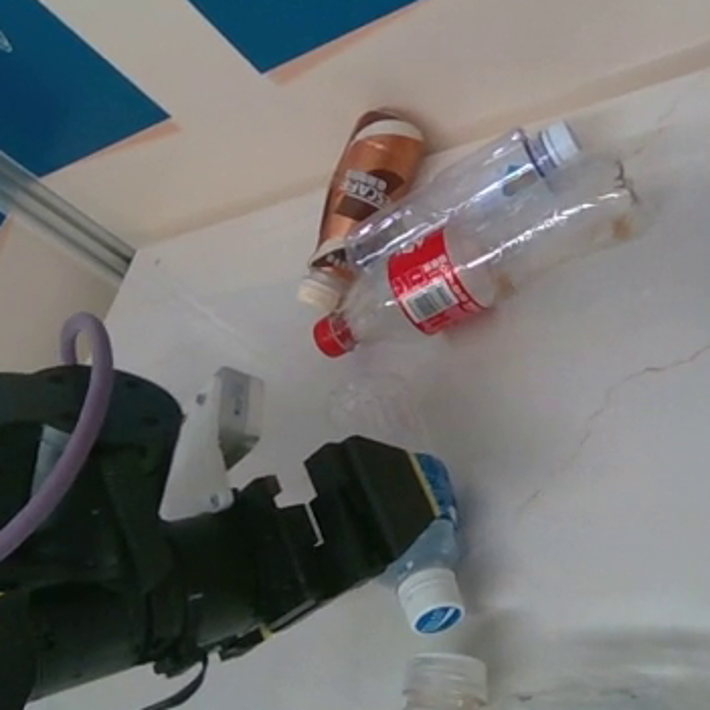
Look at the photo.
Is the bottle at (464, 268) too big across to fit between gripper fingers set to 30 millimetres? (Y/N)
Y
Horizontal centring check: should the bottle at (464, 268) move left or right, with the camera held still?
left
